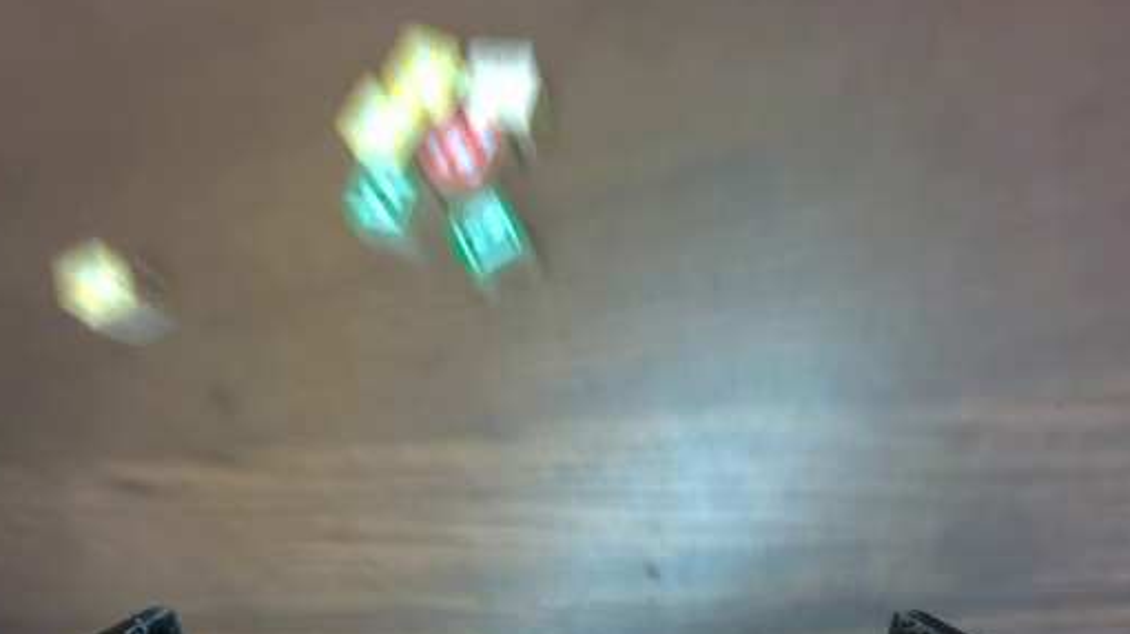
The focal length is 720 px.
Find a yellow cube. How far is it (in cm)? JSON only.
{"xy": [382, 123], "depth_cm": 33.4}
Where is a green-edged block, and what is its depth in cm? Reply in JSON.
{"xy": [484, 231], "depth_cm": 30.7}
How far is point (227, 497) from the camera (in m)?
0.344
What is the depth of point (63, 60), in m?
0.447
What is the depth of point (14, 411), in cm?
39.1
